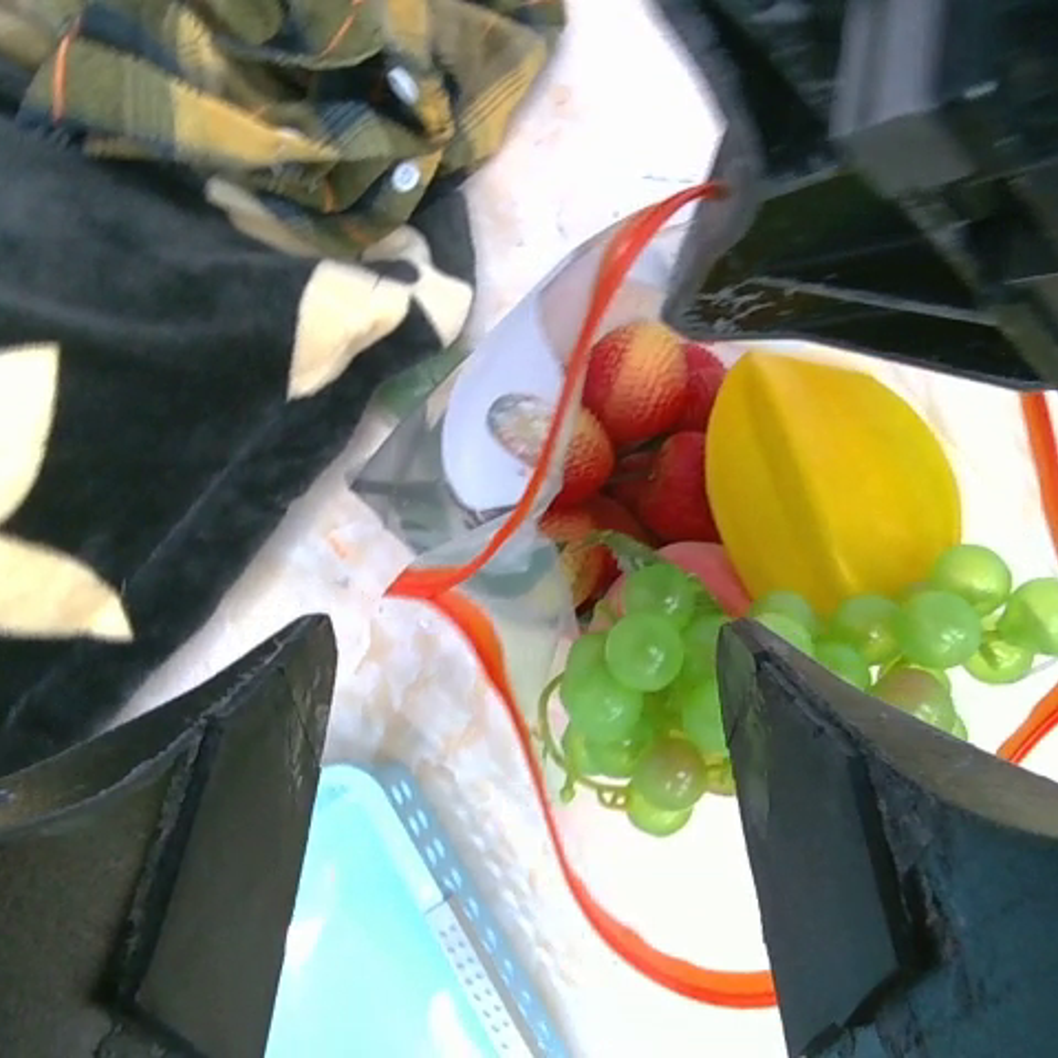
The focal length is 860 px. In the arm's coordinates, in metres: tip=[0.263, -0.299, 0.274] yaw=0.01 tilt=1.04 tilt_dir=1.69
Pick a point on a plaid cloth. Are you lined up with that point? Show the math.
Plaid cloth: pixel (318, 111)
Spot straight below the gripper: (642, 659)
Offset right in the picture ≈ -0.093 m
Offset up in the picture ≈ 0.183 m
Picture right, in the arm's axes = (cos(yaw), sin(yaw)) = (cos(0.01), sin(0.01)) = (1.000, 0.010)
Picture up, in the arm's axes = (-sin(yaw), cos(yaw)) = (-0.010, 1.000)
Move = offset right × picture right + offset up × picture up = -0.093 × (1.000, 0.010) + 0.183 × (-0.010, 1.000) = (-0.095, 0.182) m
Goal = tip + move = (0.263, -0.299) + (-0.095, 0.182) = (0.168, -0.117) m
Distance to move = √((-0.095)² + 0.182²) = 0.205 m
Lined up (within 0.02 m)? 0.205 ≥ 0.02, so no
